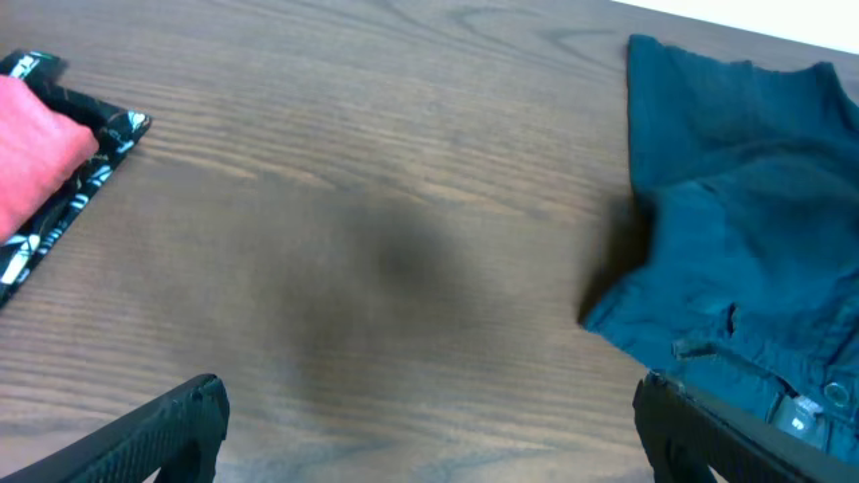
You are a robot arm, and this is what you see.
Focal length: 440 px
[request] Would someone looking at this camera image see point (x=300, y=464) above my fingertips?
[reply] no
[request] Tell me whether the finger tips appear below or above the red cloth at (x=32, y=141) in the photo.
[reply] below
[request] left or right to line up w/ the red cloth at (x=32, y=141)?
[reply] left
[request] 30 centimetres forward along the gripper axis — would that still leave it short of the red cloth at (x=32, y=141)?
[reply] no
